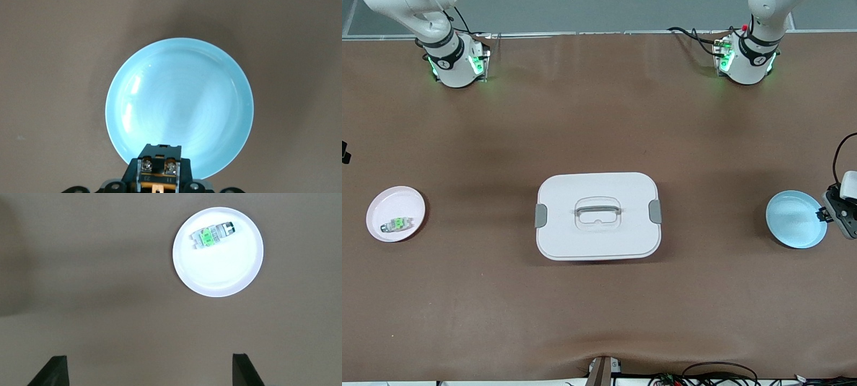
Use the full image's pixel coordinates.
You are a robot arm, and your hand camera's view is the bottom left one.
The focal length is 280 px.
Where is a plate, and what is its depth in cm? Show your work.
Position in the image: (218, 275)
Opposite edges: (185, 285), (250, 219)
Size in the image = √((250 - 185)² + (285 - 219)²) = 93 px
Physical size ≈ 18.7 cm
Depth = focal length · physical size / size in the image = 280 · 18.7 / 93 = 56.3 cm
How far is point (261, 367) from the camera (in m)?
0.628
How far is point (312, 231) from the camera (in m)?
0.577
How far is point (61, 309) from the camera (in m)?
0.600
